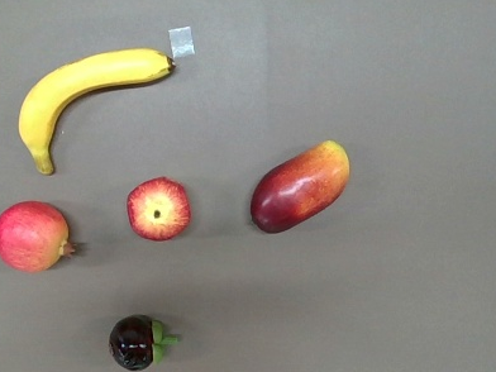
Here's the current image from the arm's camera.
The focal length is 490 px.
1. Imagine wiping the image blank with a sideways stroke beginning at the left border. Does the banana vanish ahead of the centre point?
yes
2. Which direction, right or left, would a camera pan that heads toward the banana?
left
